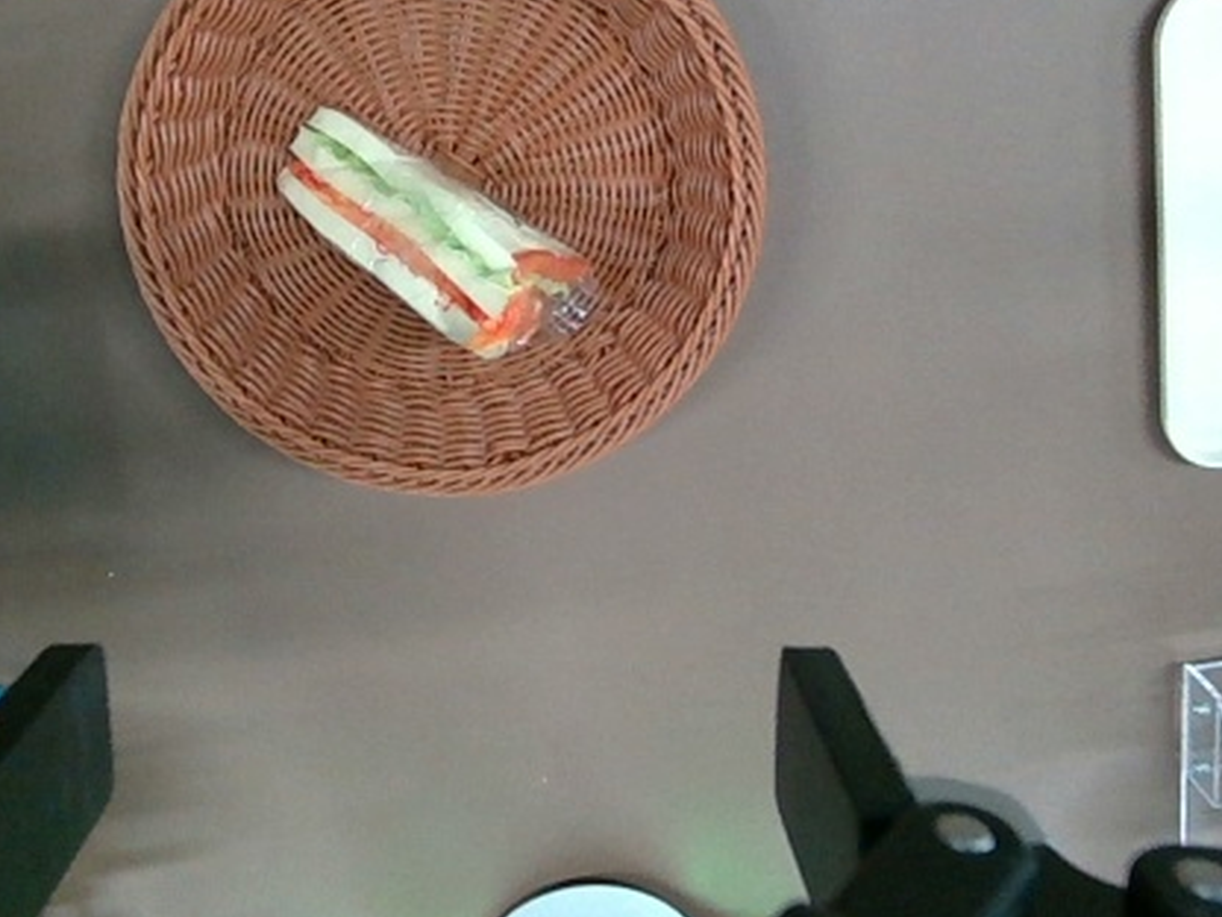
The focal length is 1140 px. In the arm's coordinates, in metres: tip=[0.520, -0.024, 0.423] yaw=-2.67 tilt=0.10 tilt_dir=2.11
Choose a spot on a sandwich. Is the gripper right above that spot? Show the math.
Sandwich: pixel (433, 236)
Where the gripper would land: (497, 220)
Gap right in the image ≈ -0.026 m
Gap up in the image ≈ -0.006 m
Image right, in the arm's axes = (cos(yaw), sin(yaw)) = (cos(-2.67), sin(-2.67)) = (-0.891, -0.454)
Image up, in the arm's axes = (-sin(yaw), cos(yaw)) = (0.454, -0.891)
Move = gap right * image right + gap up * image up = -0.026 * (-0.891, -0.454) + (-0.006) * (0.454, -0.891) = (0.020, 0.017) m
New position = tip + move = (0.520, -0.024) + (0.020, 0.017) = (0.540, -0.007) m
Length of the move = sqrt(0.020^2 + 0.017^2) = 0.026 m
Lined up (within 0.02 m)? 0.026 >= 0.02, so no
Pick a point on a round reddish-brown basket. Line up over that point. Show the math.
Round reddish-brown basket: pixel (207, 22)
Where the gripper would land: (497, 220)
Gap right in the image ≈ -0.125 m
Gap up in the image ≈ 0.082 m
Image right, in the arm's axes = (cos(yaw), sin(yaw)) = (cos(-2.67), sin(-2.67)) = (-0.891, -0.454)
Image up, in the arm's axes = (-sin(yaw), cos(yaw)) = (0.454, -0.891)
Move = gap right * image right + gap up * image up = -0.125 * (-0.891, -0.454) + 0.082 * (0.454, -0.891) = (0.149, -0.016) m
New position = tip + move = (0.520, -0.024) + (0.149, -0.016) = (0.669, -0.040) m
Length of the move = sqrt(0.149^2 + (-0.016)^2) = 0.150 m
Already lined up (within 0.02 m)? 0.150 >= 0.02, so no
